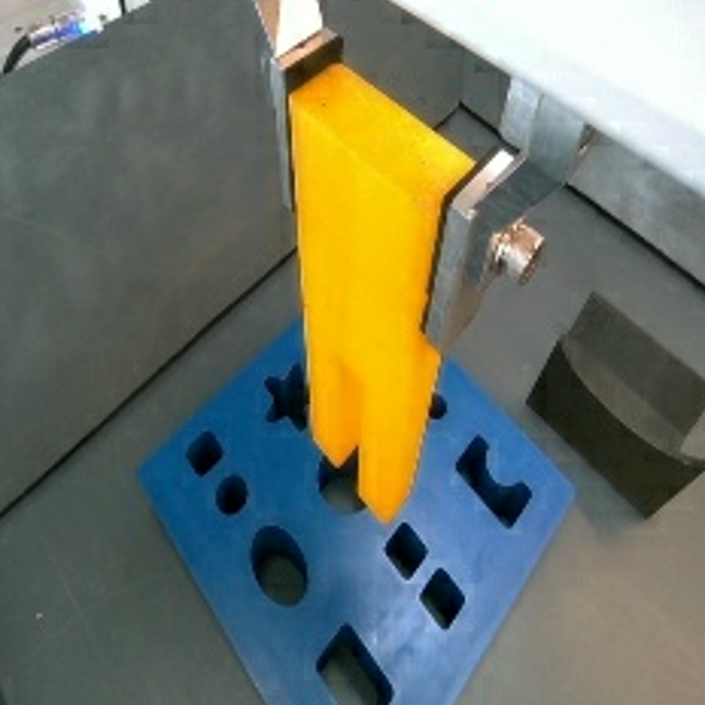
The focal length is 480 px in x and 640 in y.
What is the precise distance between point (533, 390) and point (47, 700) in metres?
0.412

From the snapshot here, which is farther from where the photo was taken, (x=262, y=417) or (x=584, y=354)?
(x=584, y=354)

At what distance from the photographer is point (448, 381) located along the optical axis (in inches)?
15.10

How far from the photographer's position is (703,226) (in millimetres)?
489

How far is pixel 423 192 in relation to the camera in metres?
0.116

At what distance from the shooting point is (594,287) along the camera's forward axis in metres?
0.505

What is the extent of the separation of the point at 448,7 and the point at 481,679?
0.344 m

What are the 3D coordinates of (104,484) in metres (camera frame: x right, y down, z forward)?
(-0.201, 0.080, 0.381)

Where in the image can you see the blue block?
(329,575)

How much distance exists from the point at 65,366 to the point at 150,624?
0.169 meters

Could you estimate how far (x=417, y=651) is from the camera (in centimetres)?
29.7

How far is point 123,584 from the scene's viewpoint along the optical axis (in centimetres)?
34.9

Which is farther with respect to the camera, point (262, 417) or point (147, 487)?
point (262, 417)

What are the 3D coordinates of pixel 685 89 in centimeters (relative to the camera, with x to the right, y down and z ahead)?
(4.3, -2.6, 6.2)

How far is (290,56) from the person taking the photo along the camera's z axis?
0.133 meters

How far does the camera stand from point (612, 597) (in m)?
0.366

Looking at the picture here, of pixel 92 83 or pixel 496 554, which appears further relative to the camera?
pixel 92 83

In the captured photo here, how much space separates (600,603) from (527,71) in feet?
1.229
